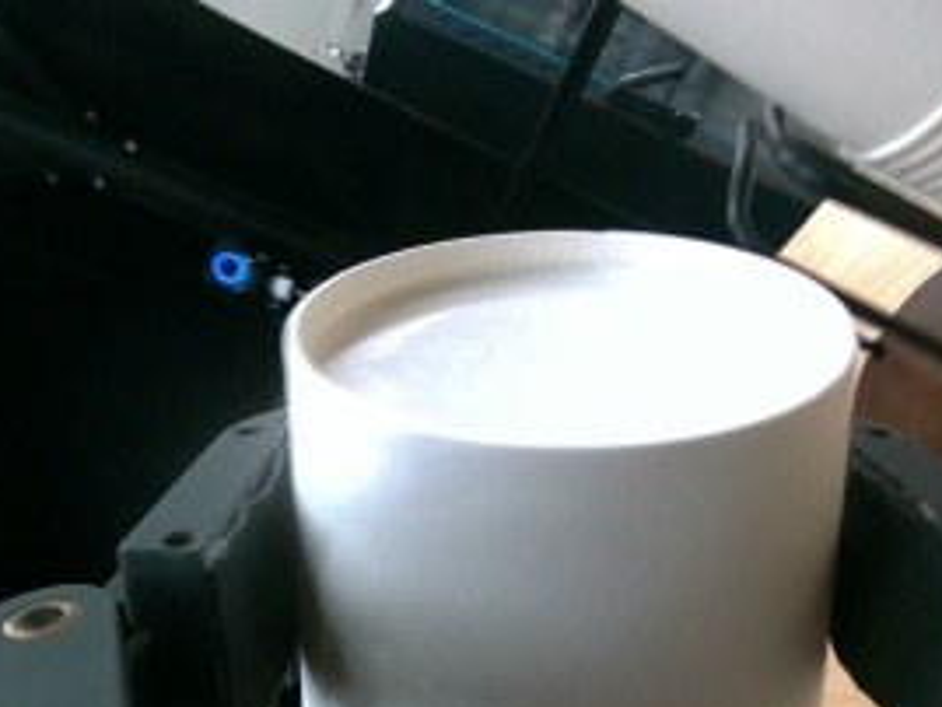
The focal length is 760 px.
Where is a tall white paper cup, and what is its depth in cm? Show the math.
Pixel: (569, 393)
Opposite edges: (306, 535), (835, 535)
Apparent span = 835 - 306 = 529 px
Real span: about 5.3 cm
Distance = focal length * real span / apparent span = 760 * 5.3 / 529 = 7.6 cm
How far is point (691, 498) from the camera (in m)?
0.06
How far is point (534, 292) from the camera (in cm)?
9.5
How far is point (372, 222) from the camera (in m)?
1.44
